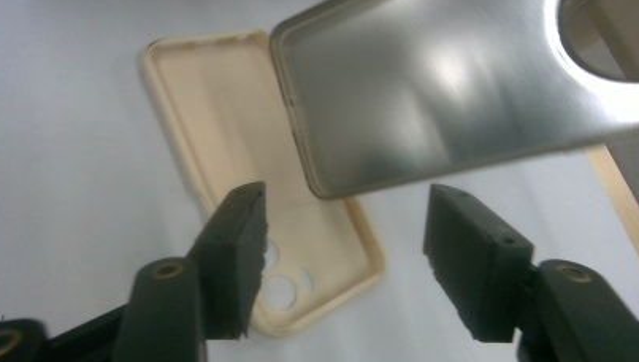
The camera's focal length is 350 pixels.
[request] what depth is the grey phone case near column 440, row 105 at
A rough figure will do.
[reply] 0.13m.
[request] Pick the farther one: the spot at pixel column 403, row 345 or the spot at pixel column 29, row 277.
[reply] The spot at pixel column 403, row 345.
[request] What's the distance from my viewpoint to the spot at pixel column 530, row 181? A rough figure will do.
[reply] 0.28m.
